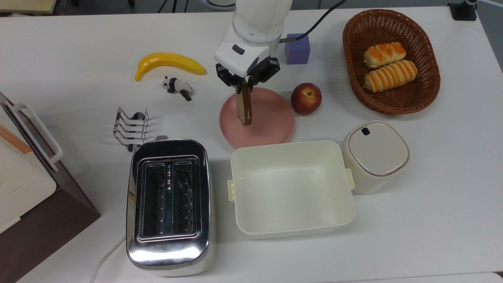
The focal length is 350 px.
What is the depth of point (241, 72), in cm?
58.5
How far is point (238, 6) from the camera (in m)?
0.533
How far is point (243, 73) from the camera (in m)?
0.586
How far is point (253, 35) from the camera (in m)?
0.565
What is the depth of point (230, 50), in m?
0.585
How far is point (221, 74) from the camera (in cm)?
70.3
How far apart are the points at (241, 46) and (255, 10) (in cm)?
9.7
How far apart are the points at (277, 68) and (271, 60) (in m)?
0.021
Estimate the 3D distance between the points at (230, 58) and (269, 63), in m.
0.145
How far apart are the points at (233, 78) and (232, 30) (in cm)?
16.9
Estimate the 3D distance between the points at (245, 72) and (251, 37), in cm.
5.7
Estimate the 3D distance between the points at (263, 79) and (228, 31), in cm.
18.5
